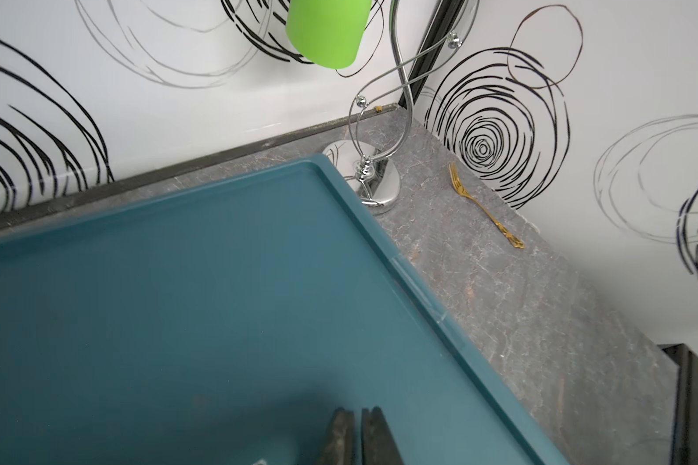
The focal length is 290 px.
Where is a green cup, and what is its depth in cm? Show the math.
Location: (328, 11)
Edges: (287, 16), (364, 29)
Span in pixels = sqrt((364 - 287)^2 + (29 - 16)^2) = 78 px
Physical span ≈ 8.0 cm
Distance from the camera = focal length * physical span / span in pixels = 290 * 8.0 / 78 = 29.7 cm
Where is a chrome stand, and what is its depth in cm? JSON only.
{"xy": [366, 168], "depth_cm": 48.5}
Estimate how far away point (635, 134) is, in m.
0.48
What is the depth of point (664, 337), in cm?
57.0
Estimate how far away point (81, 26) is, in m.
0.28
